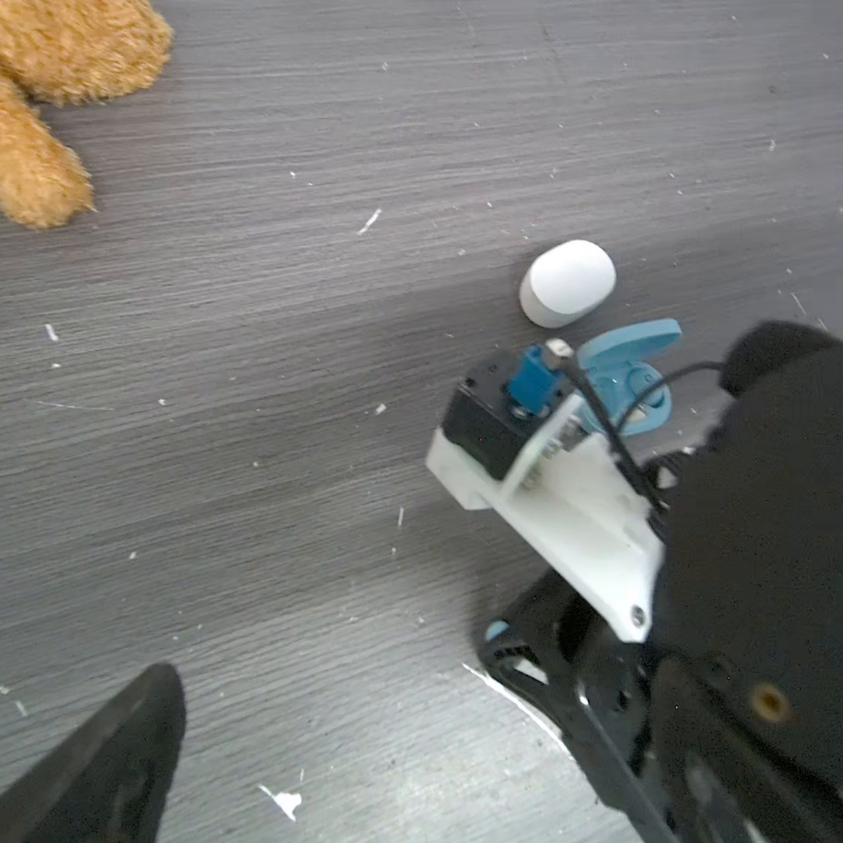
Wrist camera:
[request] Is the closed white case at pixel (565, 284) less than 7 centimetres wide from edge to edge? Return a boolean.
[reply] true
[request] What camera-frame translation would place the open light blue charging case at pixel (632, 378) exactly where the closed white case at pixel (565, 284) is (left/right, up/down, forward/back)?
[reply] left by 3.9 centimetres / up by 5.3 centimetres / forward by 0.2 centimetres
